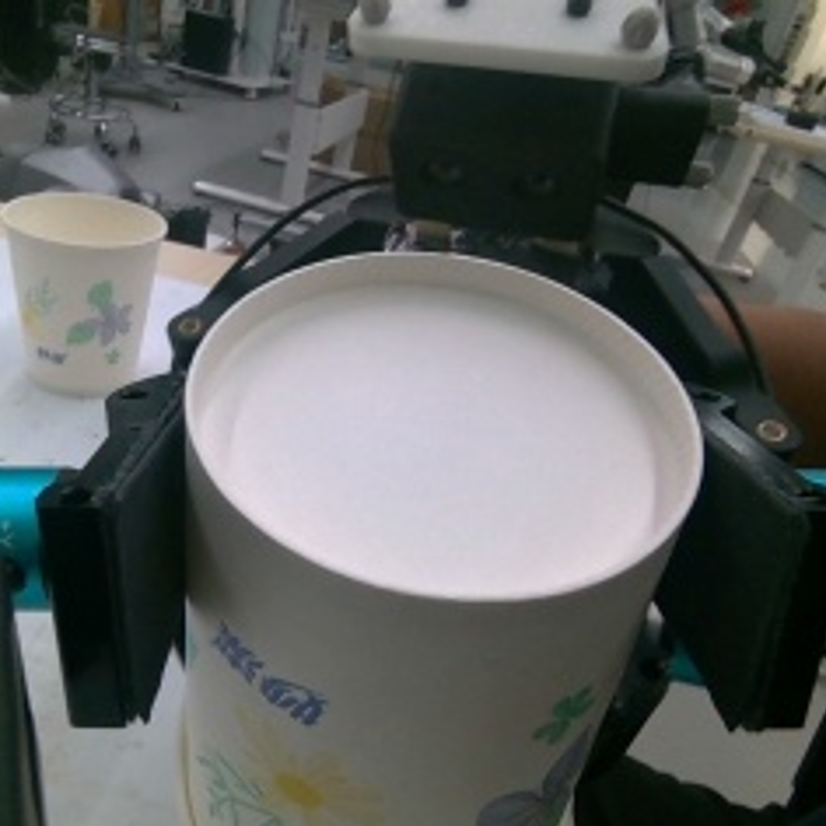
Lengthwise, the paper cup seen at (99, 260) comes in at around 0.099 metres.
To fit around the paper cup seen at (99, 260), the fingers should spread 0.057 metres.
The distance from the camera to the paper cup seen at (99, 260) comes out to 0.329 metres.
